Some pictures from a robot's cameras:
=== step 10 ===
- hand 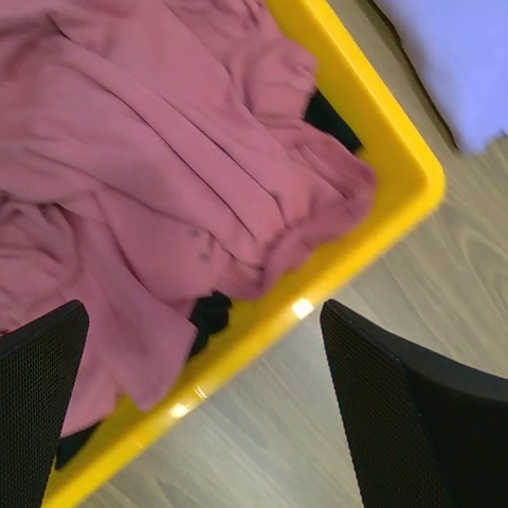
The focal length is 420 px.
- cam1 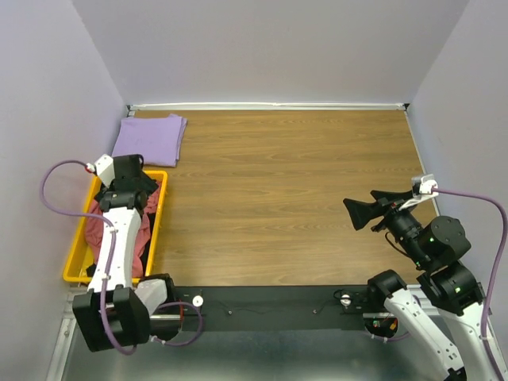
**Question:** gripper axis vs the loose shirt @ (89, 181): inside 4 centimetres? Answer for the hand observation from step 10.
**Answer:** No.

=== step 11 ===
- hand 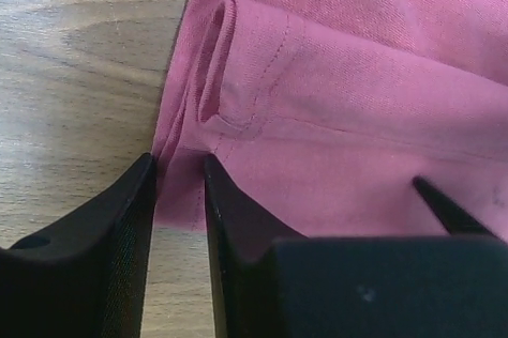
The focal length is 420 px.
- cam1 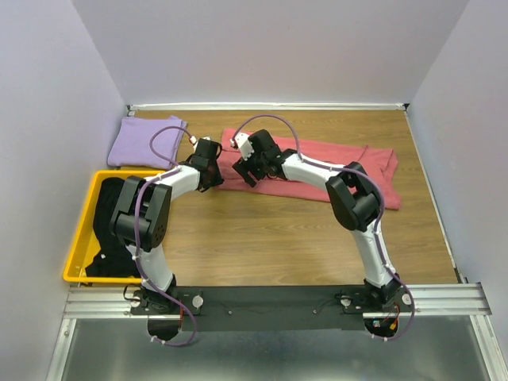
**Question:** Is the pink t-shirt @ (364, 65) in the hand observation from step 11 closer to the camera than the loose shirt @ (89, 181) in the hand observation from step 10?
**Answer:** Yes.

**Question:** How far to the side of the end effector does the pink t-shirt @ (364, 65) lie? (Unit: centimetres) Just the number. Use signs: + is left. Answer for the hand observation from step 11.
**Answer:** -6.8

